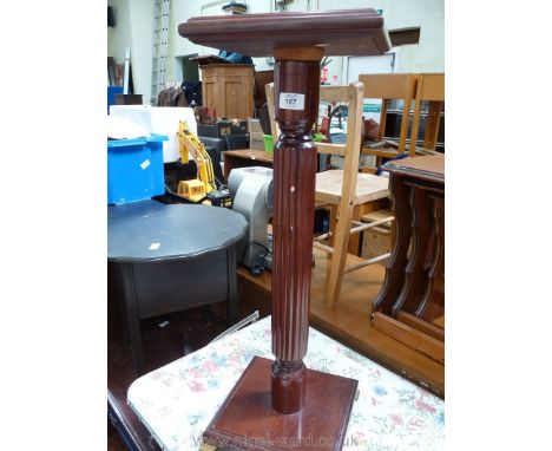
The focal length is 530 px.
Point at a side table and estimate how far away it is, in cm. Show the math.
Position in the image: (171, 261)
Edges: (122, 302), (234, 211)
Span in pixels = √((234 − 122)² + (302 − 211)²) = 144 px
Actual span ≈ 45.9 cm
Distance from the camera = focal length × actual span / span in pixels = 530 × 45.9 / 144 = 168.9 cm
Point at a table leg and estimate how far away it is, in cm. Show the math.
Position in the image: (293, 219)
Edges: (289, 410), (296, 52)
Span in pixels = √((296 − 289)² + (410 − 52)²) = 358 px
Actual span ≈ 71.2 cm
Distance from the camera = focal length × actual span / span in pixels = 530 × 71.2 / 358 = 105.4 cm
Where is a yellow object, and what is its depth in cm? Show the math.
Position in the image: (201, 162)
Edges: (183, 121), (201, 200)
Span in pixels = √((201 − 183)² + (200 − 121)²) = 81 px
Actual span ≈ 34.3 cm
Distance from the camera = focal length × actual span / span in pixels = 530 × 34.3 / 81 = 224.4 cm
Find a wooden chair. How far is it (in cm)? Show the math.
Position in the image: (341, 187)
Edges: (336, 87), (336, 300)
Span in pixels = 300 − 87 = 213 px
Actual span ≈ 75.2 cm
Distance from the camera = focal length × actual span / span in pixels = 530 × 75.2 / 213 = 187.1 cm
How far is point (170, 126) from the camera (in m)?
2.304
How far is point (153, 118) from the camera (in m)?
2.231
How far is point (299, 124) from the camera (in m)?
1.032
